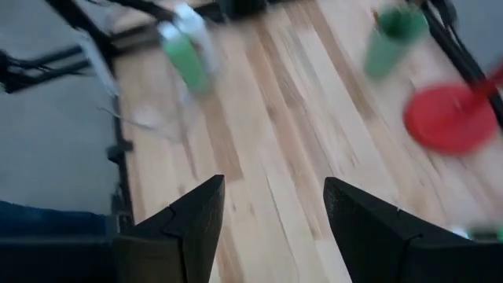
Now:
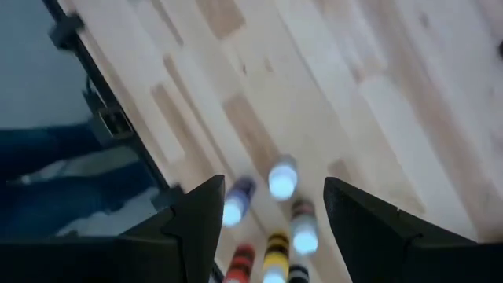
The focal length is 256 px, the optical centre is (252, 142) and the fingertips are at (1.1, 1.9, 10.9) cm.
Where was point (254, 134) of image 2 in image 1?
[229, 261]
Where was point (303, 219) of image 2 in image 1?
out of view
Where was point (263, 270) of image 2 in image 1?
out of view
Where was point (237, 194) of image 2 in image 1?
out of view
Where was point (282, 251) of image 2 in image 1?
out of view
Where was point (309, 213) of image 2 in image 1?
out of view
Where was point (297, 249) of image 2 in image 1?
out of view
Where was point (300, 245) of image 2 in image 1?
out of view
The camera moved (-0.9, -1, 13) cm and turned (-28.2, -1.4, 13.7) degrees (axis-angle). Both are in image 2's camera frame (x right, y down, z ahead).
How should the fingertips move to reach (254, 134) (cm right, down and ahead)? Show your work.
Match in image 1: (229, 261)
Lens distortion: small
Corrected for the turn = (229, 261) rotated by (28.2, 1.4, -13.7) degrees = (249, 130)
Parallax in x = 249 - 254 = -5 px, too small to triangulate
Depth by eye ~ 37.3 cm
Right of the camera = (x - centre x) * depth / focal length = (254 - 252) * 37.3 / 256 = 0.3 cm
Down from the camera = (y - centre y) * depth / focal length = (134 - 142) * 37.3 / 256 = -1.2 cm
From the fingertips = (right, down, depth) - fingertips = (0.3, -1.2, 37.3) - (1.1, 1.9, 10.9) = (-0.8, -3.1, 26.4) cm
Between the fingers? no
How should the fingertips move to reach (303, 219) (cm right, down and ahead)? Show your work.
Match in image 1: out of view, so can't triangulate
Depth by eye ~ 30.7 cm
Right of the camera = (x - centre x) * depth / focal length = (303 - 252) * 30.7 / 256 = 6.1 cm
Down from the camera = (y - centre y) * depth / focal length = (219 - 142) * 30.7 / 256 = 9.2 cm
From the fingertips = (right, down, depth) - fingertips = (6.1, 9.2, 30.7) - (1.1, 1.9, 10.9) = (5.0, 7.3, 19.8) cm
Between the fingers? no
